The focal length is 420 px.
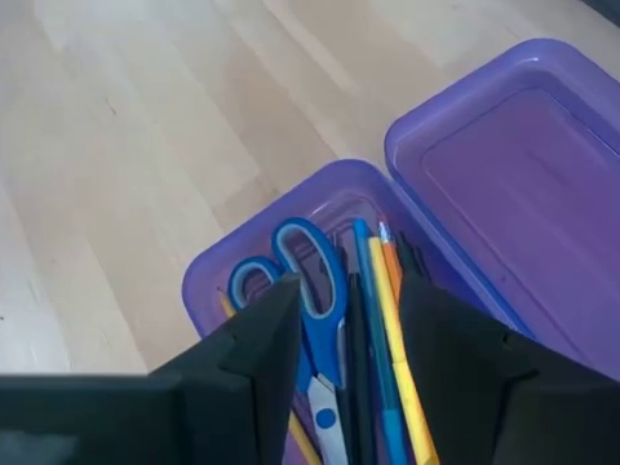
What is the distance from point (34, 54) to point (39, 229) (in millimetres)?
182

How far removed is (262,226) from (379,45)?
0.555 ft

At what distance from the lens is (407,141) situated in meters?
0.275

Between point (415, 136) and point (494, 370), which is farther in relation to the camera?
point (415, 136)

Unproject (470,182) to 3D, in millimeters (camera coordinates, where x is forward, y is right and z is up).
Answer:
(268, 103, 32)

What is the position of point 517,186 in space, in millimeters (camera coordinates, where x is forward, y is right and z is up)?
(261, 130, 29)

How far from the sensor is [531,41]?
270 mm

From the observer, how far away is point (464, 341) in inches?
2.85

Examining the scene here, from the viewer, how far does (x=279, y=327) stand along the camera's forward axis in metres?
0.077

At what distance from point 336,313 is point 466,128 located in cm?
15.1

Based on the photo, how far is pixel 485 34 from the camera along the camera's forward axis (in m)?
0.298

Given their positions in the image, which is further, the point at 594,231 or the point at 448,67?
the point at 448,67

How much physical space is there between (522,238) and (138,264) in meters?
0.259

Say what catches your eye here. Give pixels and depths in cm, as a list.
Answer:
- blue pen (381, 345): 23.7 cm

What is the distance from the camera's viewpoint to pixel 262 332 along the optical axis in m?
0.073

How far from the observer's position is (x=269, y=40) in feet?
1.112

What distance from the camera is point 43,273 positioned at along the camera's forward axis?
320 mm

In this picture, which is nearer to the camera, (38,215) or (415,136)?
(415,136)
